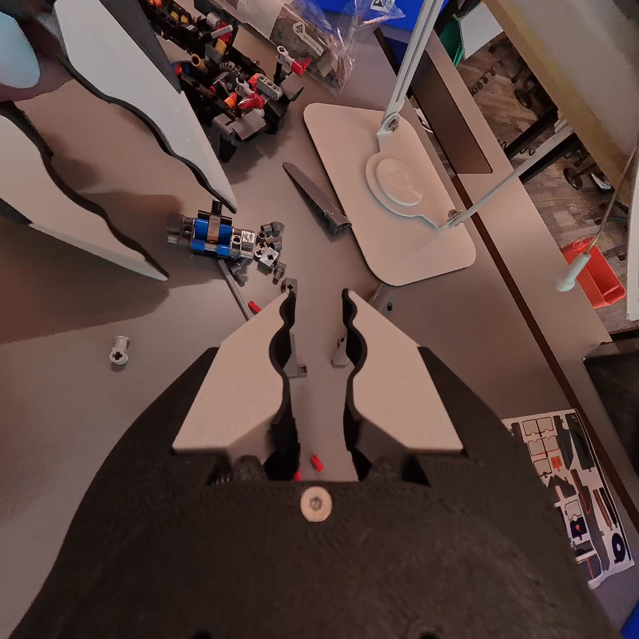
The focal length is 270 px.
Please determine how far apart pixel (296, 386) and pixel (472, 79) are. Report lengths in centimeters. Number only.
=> 343.0
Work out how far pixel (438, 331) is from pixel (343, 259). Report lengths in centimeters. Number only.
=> 12.0
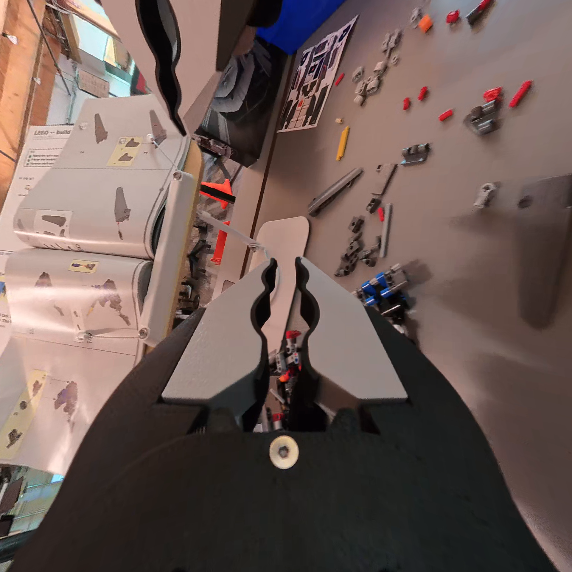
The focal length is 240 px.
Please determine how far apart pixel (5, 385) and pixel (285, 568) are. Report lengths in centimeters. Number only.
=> 42.5
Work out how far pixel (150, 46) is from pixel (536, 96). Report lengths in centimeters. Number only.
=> 24.3
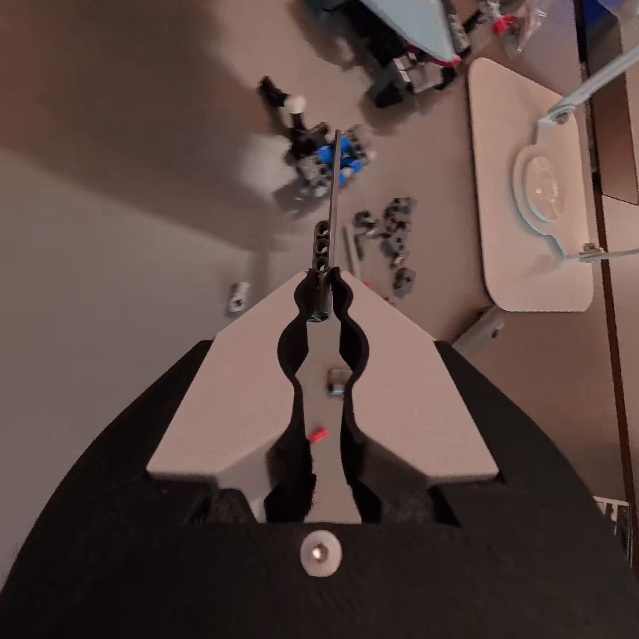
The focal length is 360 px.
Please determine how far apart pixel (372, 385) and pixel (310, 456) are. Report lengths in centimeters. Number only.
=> 14.5
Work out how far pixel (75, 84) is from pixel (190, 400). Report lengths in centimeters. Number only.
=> 17.9
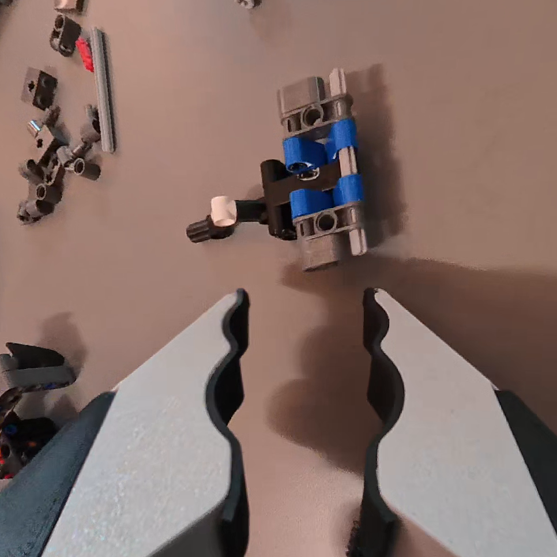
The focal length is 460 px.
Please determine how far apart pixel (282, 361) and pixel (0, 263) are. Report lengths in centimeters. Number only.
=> 17.2
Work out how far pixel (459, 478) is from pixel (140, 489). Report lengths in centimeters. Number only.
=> 5.1
